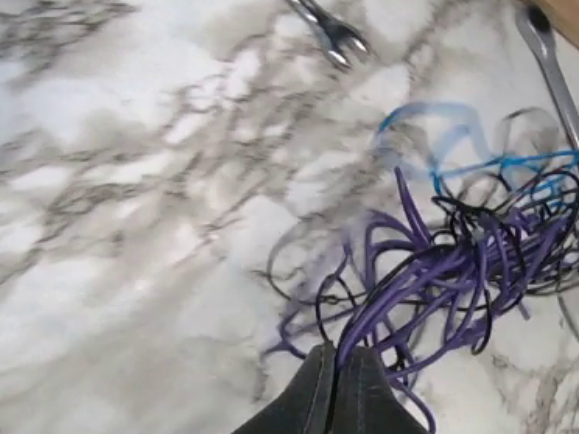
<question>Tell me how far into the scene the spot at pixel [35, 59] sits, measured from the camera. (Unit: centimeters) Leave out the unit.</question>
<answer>26.9</answer>
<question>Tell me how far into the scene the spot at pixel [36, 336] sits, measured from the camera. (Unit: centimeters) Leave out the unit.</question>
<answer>22.9</answer>
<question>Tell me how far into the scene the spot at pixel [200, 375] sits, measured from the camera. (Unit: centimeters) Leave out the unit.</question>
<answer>25.1</answer>
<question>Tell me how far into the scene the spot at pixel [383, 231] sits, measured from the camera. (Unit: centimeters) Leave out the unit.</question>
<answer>32.7</answer>
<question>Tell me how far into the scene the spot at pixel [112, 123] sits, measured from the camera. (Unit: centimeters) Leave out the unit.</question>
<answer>27.5</answer>
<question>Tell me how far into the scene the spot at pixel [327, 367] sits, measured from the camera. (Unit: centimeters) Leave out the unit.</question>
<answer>12.1</answer>
